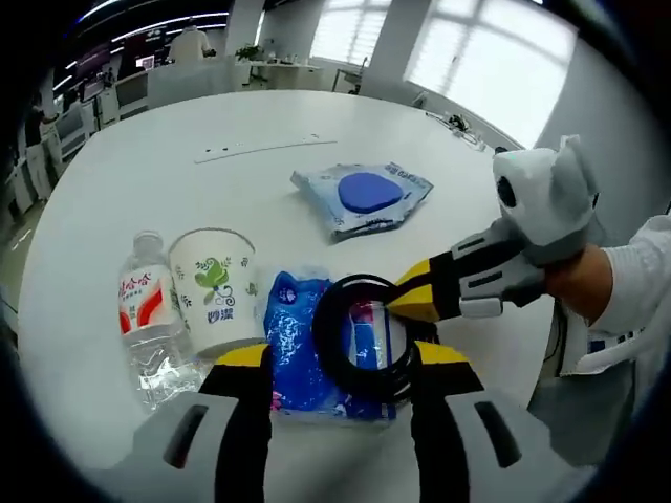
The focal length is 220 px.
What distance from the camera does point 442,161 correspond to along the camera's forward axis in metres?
0.556

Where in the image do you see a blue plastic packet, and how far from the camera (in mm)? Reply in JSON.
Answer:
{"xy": [304, 351], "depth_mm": 158}

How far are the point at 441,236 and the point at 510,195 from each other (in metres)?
0.203

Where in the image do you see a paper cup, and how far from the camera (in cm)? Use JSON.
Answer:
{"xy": [215, 288], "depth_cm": 12.0}

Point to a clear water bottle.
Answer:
(147,314)

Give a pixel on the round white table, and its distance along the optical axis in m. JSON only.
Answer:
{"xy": [157, 199], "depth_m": 0.222}

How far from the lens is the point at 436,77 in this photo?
1.780 meters

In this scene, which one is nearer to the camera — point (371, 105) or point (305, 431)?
point (305, 431)

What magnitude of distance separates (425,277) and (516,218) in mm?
93

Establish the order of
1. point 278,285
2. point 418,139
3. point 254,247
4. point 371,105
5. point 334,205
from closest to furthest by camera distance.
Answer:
point 278,285 → point 254,247 → point 334,205 → point 418,139 → point 371,105

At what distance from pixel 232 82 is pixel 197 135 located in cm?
263.5

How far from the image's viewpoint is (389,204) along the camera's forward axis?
313 millimetres

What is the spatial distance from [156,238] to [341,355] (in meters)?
0.192

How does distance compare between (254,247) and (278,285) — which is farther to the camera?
(254,247)

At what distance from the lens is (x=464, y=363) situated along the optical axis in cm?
8.1

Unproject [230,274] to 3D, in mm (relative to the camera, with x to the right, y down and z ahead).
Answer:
(-73, 16, 131)

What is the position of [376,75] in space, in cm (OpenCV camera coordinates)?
(48.6, -238.3, 232.4)

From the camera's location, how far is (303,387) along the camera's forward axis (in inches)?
5.46

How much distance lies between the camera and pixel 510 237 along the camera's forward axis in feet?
0.460

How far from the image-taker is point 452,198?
0.409 m

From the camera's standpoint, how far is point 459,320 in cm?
21.9
